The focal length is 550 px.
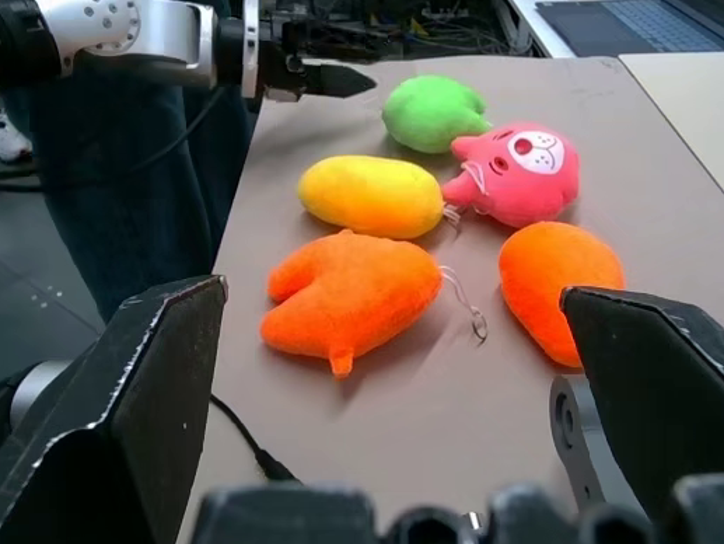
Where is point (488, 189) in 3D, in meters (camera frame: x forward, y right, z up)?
(0.384, 0.087, 0.057)

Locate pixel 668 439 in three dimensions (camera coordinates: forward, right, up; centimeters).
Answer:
(7.4, 4.1, -2.2)

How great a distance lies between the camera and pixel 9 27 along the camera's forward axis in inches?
13.49

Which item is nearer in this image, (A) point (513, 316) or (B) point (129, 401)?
(B) point (129, 401)

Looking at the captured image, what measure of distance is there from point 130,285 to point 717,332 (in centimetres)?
69.6

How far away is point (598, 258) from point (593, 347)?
0.243 m

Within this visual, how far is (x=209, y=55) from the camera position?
0.414 m

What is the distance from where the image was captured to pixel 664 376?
74 millimetres

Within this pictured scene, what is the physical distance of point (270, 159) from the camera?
0.485m

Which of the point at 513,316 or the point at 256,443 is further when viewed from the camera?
the point at 513,316

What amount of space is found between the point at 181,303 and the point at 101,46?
0.374 metres

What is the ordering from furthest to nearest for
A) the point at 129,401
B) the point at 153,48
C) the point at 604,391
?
the point at 153,48 > the point at 604,391 > the point at 129,401

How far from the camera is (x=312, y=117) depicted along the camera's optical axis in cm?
53.4

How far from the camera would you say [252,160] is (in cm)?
48.6

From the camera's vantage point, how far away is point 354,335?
0.958 feet

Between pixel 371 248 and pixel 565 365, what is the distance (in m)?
0.127

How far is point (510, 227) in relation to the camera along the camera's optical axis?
0.407m

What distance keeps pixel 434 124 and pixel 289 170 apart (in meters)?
0.127

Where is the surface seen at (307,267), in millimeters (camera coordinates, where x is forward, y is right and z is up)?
(329, -32, 3)

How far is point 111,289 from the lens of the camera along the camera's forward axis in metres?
0.691

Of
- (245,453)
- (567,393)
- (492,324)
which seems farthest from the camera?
(492,324)

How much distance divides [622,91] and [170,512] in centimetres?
61.0

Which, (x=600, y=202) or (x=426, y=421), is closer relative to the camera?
(x=426, y=421)
